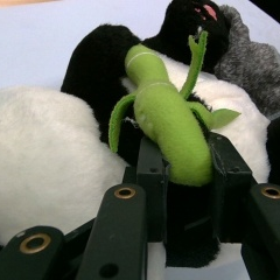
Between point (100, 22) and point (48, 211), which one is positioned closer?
point (48, 211)

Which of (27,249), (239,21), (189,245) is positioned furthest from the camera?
(239,21)

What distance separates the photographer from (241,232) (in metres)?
0.079

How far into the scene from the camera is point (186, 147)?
0.087 meters

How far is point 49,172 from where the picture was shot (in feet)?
0.331

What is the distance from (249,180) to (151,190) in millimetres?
30

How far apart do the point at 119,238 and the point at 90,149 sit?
2.25 inches

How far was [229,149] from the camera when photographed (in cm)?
8.8

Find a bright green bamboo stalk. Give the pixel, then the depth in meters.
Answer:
(170, 125), 0.090 meters

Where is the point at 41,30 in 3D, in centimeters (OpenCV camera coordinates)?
(-10.9, -12.1, 29.0)

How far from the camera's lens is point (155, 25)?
350 mm

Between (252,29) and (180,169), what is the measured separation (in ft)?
1.366

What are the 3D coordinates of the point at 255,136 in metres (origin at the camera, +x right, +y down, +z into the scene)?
(0.056, -0.001, 0.118)

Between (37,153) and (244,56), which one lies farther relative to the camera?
(244,56)

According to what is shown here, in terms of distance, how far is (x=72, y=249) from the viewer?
0.067 m

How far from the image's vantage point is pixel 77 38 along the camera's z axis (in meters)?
0.295

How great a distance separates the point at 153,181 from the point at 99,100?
0.081m

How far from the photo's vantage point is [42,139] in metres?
0.110
